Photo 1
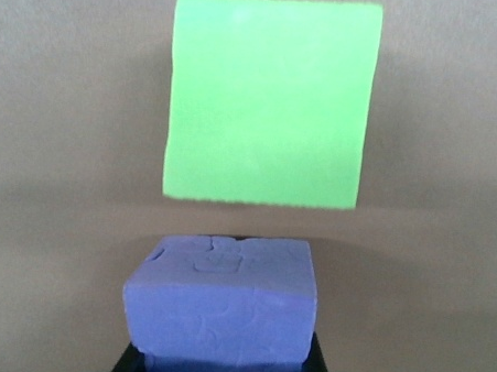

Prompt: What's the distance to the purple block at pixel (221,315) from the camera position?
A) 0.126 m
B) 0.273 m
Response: A

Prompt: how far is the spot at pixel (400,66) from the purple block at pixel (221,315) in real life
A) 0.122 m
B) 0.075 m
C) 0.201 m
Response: A

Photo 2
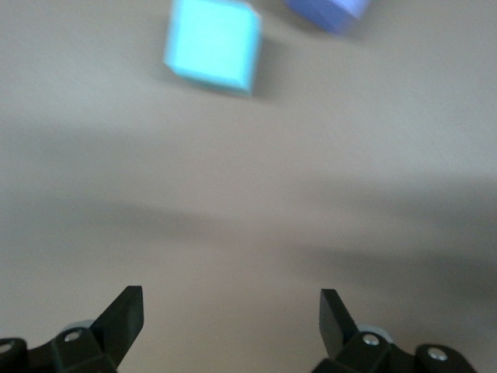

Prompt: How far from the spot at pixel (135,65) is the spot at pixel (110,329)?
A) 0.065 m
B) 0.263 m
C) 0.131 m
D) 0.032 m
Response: B

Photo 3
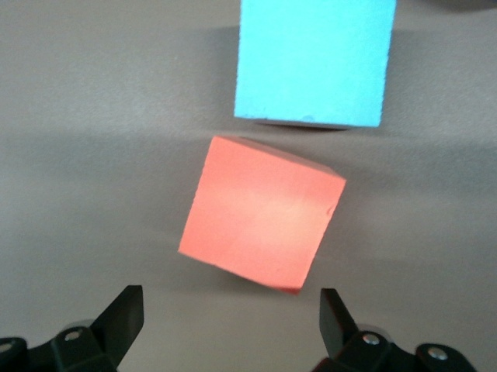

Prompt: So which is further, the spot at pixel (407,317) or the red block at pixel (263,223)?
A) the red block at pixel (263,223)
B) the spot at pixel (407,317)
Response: B

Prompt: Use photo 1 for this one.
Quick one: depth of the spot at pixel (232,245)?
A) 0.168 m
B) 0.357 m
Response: A

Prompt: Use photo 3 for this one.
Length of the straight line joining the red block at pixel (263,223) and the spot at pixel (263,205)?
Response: 0.008 m.

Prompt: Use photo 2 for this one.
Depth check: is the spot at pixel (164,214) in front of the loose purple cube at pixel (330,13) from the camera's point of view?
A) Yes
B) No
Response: B

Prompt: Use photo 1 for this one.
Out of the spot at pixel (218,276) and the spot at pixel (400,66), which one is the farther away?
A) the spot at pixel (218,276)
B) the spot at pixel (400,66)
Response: B

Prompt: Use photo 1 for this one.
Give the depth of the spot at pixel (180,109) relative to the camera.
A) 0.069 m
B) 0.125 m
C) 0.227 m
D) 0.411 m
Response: B

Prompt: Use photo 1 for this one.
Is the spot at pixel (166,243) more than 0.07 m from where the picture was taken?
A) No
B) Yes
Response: B

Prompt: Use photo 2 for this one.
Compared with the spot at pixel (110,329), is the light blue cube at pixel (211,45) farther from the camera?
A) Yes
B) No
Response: A

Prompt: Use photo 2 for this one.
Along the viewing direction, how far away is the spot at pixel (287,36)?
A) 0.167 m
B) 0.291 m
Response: B

